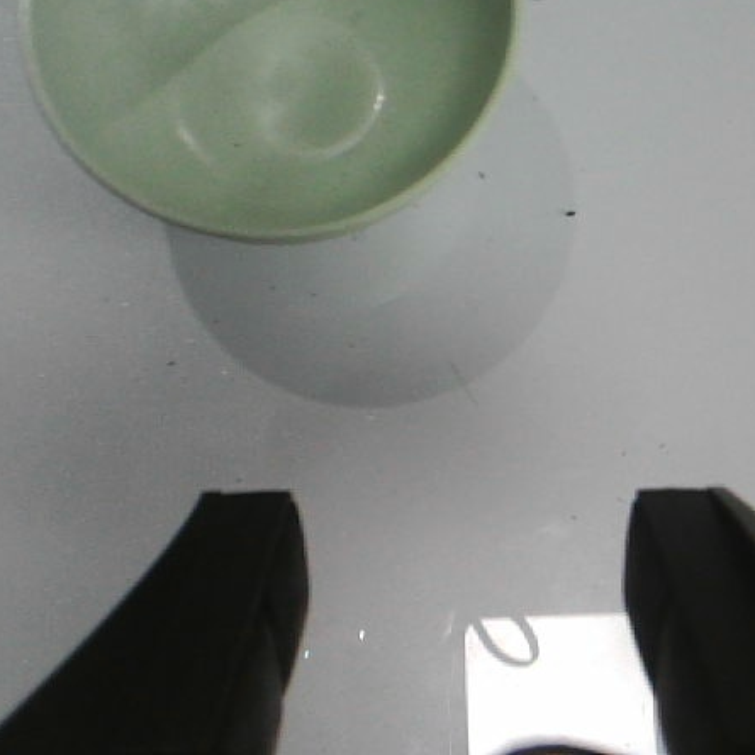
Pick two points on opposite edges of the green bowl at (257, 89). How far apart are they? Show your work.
Real span ≈ 12.2 cm
Opposite edges: (36, 90), (497, 90)
Span in pixels = 497 − 36 = 461 px
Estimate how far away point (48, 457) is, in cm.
26.2
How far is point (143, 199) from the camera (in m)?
0.222
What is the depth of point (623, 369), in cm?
27.9
